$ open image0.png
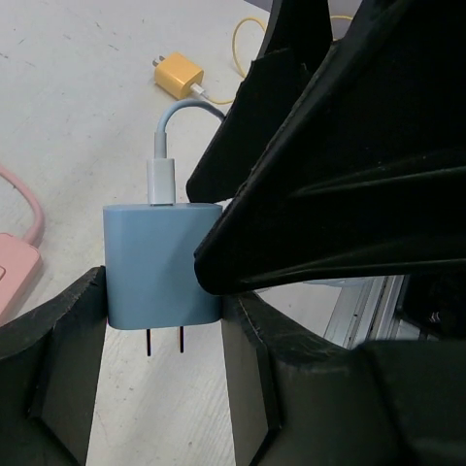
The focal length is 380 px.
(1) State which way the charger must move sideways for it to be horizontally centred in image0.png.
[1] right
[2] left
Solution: 1
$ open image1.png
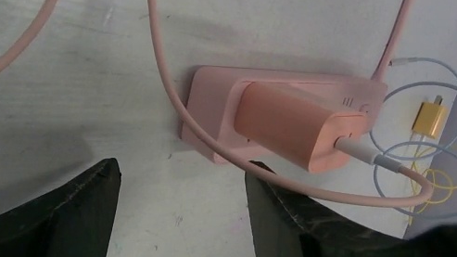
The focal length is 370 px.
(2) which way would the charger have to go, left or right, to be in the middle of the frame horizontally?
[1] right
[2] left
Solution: 2
